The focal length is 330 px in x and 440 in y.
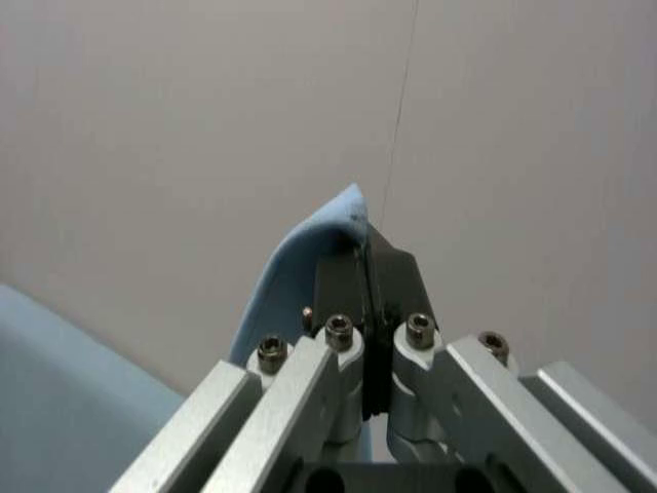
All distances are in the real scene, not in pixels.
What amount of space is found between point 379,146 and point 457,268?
210 mm

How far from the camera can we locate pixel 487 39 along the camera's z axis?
539 mm

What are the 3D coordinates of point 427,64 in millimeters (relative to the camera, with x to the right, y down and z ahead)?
(177, -240, 575)

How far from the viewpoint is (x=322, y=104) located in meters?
0.650

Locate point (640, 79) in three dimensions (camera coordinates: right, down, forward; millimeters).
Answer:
(440, -178, 462)

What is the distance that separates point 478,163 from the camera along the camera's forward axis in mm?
536

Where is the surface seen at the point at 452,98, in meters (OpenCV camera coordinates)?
(0.213, -0.190, 0.557)

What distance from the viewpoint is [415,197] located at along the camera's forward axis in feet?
1.880

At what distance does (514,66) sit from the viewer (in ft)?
1.712

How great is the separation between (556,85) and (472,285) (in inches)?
10.16

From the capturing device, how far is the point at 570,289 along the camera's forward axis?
476 mm

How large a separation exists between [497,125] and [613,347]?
0.941ft

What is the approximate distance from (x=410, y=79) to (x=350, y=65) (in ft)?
0.383

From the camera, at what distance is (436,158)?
56.2 cm

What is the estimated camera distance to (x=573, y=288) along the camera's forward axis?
0.475 meters

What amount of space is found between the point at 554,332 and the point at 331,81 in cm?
49.3

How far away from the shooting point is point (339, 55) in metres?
0.639

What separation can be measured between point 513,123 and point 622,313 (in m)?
0.251
